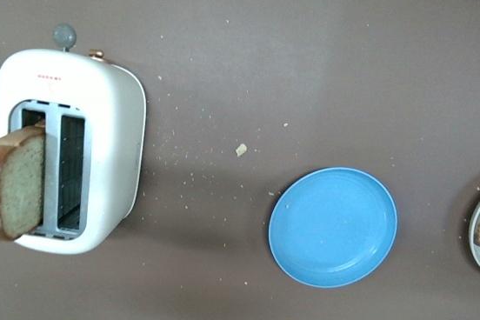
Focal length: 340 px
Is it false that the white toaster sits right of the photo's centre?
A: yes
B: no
A: yes
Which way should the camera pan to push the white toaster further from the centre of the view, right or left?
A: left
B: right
B: right
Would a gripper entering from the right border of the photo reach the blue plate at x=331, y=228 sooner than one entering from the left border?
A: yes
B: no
A: yes
